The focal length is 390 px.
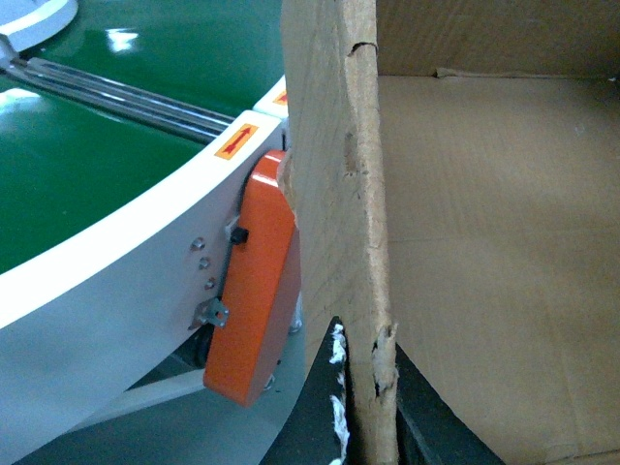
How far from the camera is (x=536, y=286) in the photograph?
0.279 meters

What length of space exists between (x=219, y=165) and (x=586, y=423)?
0.398m

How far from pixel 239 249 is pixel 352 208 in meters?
0.435

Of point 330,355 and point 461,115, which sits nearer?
point 330,355

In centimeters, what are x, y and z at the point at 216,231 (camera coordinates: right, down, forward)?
(-12.3, -1.4, 46.6)

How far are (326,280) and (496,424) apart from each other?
0.642ft

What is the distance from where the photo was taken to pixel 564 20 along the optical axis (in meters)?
0.290

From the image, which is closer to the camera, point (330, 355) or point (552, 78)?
point (330, 355)

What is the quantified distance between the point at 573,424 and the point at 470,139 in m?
0.216

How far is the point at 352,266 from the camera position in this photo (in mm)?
82

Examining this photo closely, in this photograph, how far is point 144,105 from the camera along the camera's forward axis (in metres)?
0.608

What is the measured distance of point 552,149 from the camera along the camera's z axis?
1.082 ft

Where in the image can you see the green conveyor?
(87,165)

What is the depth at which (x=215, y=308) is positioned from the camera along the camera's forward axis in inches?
20.63

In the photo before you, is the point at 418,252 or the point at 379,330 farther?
the point at 418,252

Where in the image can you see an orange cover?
[256, 301]

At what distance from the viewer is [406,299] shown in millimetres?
261

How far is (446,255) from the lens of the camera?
28.1cm

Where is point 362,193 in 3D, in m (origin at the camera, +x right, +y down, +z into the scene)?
(0.008, -0.009, 0.074)
